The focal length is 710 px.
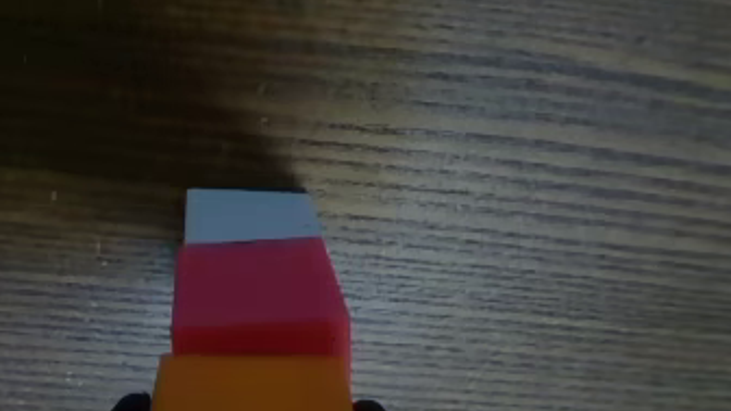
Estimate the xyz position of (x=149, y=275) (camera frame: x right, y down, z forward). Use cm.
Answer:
(-4.7, 1.5, 14.8)

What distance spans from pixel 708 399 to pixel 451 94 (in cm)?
10.7

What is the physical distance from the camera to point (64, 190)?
0.137 m

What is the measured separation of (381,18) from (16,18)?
0.229 feet

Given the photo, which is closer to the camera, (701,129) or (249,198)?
(249,198)

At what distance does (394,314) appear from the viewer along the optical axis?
16.5 cm

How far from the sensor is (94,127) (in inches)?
5.24

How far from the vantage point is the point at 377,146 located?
14.8 cm

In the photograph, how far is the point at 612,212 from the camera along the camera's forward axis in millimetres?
167

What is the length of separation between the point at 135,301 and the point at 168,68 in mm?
52

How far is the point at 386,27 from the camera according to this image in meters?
0.139

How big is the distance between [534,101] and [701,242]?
5.5 cm

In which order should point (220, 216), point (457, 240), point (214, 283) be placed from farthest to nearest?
point (457, 240)
point (220, 216)
point (214, 283)

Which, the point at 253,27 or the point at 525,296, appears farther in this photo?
the point at 525,296

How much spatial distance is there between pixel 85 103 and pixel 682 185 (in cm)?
12.9

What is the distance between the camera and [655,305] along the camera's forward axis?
0.179 meters

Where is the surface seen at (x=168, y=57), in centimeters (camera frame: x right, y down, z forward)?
(-3.8, -2.9, 13.2)

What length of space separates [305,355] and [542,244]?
8.2cm

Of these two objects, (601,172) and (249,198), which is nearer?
(249,198)

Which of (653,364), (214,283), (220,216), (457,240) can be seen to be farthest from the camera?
(653,364)

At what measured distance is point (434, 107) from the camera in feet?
0.485

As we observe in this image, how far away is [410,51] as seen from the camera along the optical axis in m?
0.142

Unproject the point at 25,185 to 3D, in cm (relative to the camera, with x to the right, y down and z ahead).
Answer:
(-6.9, -0.4, 13.4)
